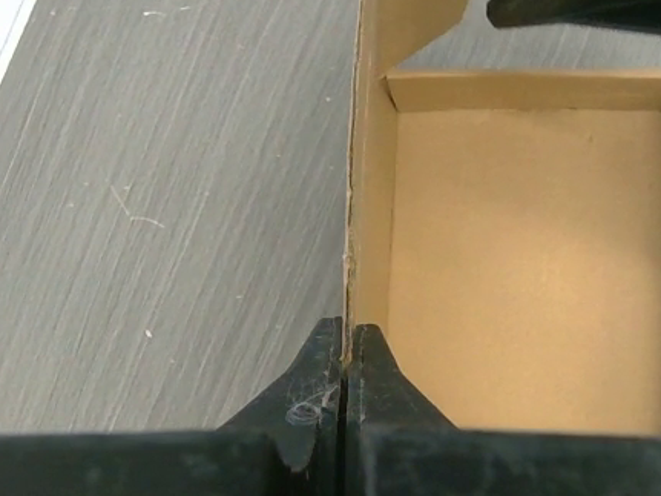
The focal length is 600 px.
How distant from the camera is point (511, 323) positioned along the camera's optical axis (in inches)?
15.17

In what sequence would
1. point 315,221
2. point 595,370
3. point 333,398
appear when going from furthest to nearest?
point 315,221 > point 595,370 > point 333,398

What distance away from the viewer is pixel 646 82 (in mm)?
341

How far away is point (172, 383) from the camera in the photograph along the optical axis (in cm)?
43.9

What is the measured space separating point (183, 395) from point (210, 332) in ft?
0.16

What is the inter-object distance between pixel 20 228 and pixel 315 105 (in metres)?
0.25

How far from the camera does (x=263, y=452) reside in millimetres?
41

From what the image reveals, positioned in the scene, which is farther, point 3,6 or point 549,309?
point 3,6

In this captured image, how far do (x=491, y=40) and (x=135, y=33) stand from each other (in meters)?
0.27

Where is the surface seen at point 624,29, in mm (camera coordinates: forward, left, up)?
(221, -110, 81)

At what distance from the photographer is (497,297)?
1.275 ft

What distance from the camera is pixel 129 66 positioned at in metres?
0.47

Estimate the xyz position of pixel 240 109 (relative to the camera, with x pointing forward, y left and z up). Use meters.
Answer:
(0.446, 0.066, 0.101)

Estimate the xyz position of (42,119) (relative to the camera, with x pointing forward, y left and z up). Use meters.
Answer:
(0.484, 0.229, 0.102)

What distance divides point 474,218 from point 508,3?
0.19 m

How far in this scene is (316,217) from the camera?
16.73 inches

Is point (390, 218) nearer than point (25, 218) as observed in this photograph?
Yes

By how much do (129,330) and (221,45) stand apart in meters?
0.22

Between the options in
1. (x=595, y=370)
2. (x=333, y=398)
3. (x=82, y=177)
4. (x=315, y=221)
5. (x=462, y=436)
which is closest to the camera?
(x=462, y=436)

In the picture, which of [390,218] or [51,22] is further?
[51,22]

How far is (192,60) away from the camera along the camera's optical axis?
0.46 meters

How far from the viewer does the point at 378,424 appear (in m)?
0.08

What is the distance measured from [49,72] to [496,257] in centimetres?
37.6
